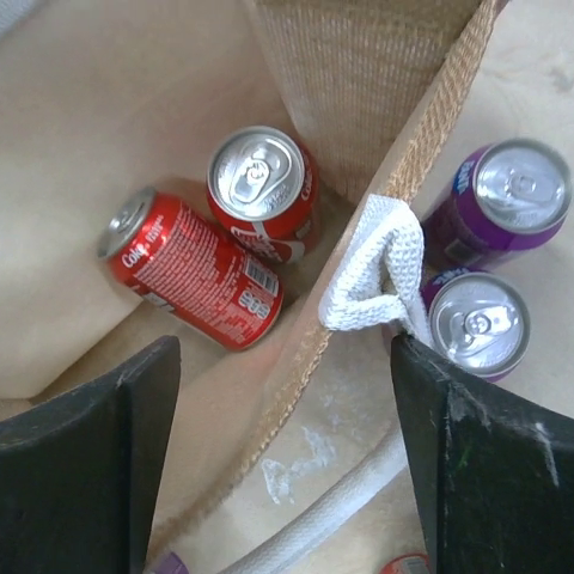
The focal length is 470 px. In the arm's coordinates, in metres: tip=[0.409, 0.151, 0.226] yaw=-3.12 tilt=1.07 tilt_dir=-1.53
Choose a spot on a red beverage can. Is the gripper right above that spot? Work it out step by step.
Red beverage can: at (263, 173)
Going straight down, the gripper lands at: (301, 363)
Gap right in the image: about -0.017 m
Gap up in the image: about 0.098 m
Image right, in the arm's axes = (cos(yaw), sin(yaw)) = (cos(-3.12), sin(-3.12)) = (-1.000, -0.022)
Image up, in the arm's axes = (-sin(yaw), cos(yaw)) = (0.022, -1.000)
Move = gap right * image right + gap up * image up = -0.017 * (-1.000, -0.022) + 0.098 * (0.022, -1.000) = (0.019, -0.098) m
New position = tip + move = (0.409, 0.151) + (0.019, -0.098) = (0.428, 0.053) m
Distance to move = sqrt(0.019^2 + (-0.098)^2) = 0.100 m
Lined up (within 0.02 m)? 0.100 >= 0.02, so no
